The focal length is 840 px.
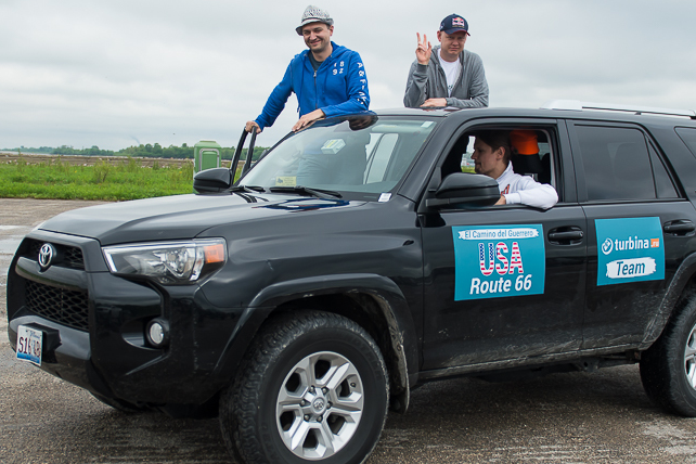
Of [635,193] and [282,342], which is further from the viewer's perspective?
[635,193]

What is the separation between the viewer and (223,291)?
342 centimetres

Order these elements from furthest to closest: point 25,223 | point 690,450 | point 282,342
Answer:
1. point 25,223
2. point 690,450
3. point 282,342

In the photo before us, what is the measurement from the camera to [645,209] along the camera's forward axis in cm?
481

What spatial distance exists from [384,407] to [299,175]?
1508 mm

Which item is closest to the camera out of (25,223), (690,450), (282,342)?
(282,342)

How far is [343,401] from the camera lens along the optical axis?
145 inches

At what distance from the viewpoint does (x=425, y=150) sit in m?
4.25

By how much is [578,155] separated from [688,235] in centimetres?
86

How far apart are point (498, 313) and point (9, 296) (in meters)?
2.46

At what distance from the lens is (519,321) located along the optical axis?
4273 mm

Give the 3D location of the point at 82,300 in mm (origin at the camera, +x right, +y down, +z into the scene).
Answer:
(-1145, 298, 3617)

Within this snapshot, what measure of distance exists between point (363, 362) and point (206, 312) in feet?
2.50

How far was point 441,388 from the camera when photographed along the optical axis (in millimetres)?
5572

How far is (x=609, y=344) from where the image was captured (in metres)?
4.64

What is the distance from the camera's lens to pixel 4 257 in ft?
39.0

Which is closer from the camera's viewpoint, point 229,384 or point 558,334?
point 229,384

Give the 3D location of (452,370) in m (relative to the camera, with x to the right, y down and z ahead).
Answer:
(0.52, 0.68, 4.13)

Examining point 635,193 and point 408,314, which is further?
point 635,193

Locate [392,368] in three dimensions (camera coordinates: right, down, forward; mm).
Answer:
(214, 645, 3953)

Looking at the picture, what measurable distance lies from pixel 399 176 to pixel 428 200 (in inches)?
9.8

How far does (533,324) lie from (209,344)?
1.79 m

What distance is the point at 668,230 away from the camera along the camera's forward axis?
190 inches
